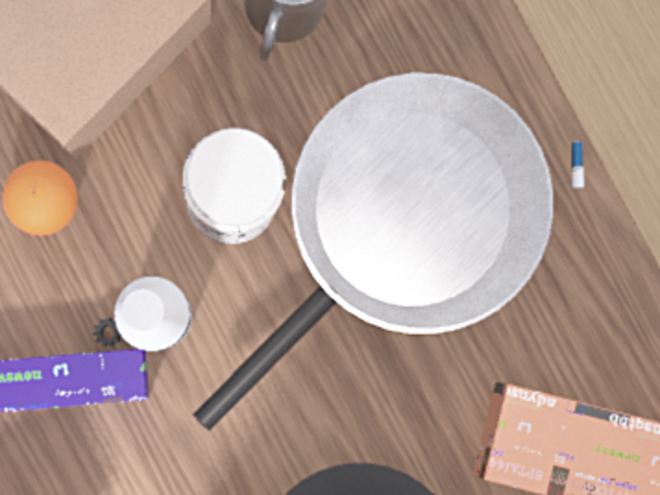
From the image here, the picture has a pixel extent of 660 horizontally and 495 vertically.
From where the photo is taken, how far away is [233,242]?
2.898ft

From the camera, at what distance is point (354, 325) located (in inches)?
35.59

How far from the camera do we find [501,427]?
873 mm

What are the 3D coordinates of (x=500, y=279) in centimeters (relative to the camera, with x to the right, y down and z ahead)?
(15.7, 3.1, 90.1)

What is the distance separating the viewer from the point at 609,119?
1815mm

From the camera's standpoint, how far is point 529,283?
3.048ft

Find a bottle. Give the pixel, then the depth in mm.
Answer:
(152, 313), 654 mm

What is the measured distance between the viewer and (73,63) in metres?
0.823

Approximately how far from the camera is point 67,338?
34.18 inches

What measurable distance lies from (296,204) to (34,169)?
242 mm

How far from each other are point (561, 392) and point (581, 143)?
0.240 metres

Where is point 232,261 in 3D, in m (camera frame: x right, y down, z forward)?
(-0.095, 0.013, 0.895)

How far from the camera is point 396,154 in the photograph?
3.021 feet
